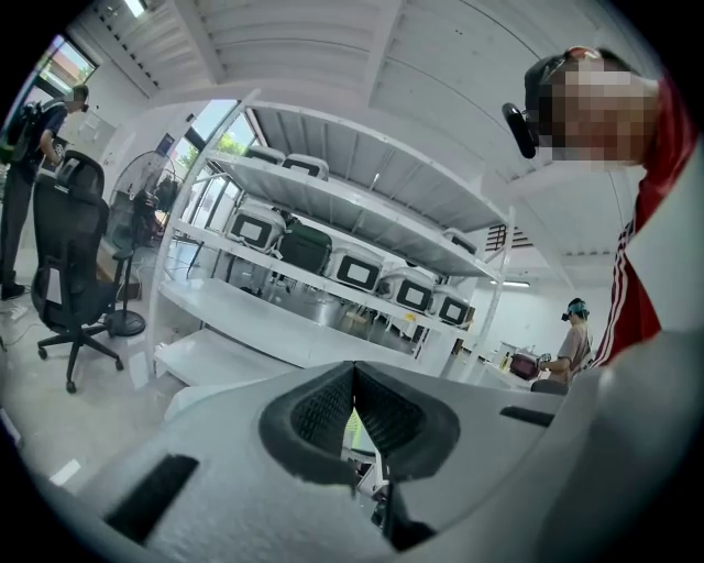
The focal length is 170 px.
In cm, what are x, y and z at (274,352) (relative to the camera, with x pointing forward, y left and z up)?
(71.2, 36.0, -34.9)

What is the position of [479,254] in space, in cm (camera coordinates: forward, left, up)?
(111.5, -102.2, 19.6)

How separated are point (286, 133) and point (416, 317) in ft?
4.82

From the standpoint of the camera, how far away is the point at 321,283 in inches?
28.89

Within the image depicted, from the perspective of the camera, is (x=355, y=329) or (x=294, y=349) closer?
(x=294, y=349)

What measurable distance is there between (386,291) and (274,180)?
3.110ft

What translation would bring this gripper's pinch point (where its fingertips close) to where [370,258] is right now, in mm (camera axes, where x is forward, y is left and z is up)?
(856, -110, 173)

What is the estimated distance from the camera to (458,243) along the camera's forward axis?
1050mm

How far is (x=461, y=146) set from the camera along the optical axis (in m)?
1.33

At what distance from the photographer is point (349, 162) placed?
3.481 feet

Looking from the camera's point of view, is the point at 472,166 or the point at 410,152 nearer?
the point at 410,152

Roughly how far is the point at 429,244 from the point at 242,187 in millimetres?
1471

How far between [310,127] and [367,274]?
100.9 centimetres

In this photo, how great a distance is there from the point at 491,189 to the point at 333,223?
1.82m

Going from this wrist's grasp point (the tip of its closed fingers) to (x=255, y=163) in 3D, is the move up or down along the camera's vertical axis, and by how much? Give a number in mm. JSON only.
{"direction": "up", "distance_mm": 635}

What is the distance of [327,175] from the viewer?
3.070 ft

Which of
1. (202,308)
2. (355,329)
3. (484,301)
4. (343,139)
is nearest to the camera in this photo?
(202,308)

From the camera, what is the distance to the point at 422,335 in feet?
4.77

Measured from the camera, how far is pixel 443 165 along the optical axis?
1.39 metres

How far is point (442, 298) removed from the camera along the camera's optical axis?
3.209 ft

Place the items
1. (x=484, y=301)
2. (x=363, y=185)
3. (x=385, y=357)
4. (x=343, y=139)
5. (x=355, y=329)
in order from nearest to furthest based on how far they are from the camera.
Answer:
(x=343, y=139) → (x=385, y=357) → (x=363, y=185) → (x=355, y=329) → (x=484, y=301)

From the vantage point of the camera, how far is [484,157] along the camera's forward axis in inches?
51.62

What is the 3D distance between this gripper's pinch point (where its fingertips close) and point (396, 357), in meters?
1.35

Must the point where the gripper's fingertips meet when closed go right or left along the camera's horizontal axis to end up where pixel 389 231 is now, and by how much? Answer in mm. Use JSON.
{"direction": "right", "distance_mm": 240}

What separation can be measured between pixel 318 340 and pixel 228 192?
5.82 meters

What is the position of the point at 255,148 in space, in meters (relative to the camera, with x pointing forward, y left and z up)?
(0.830, 0.616, 0.853)

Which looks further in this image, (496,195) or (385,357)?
(496,195)
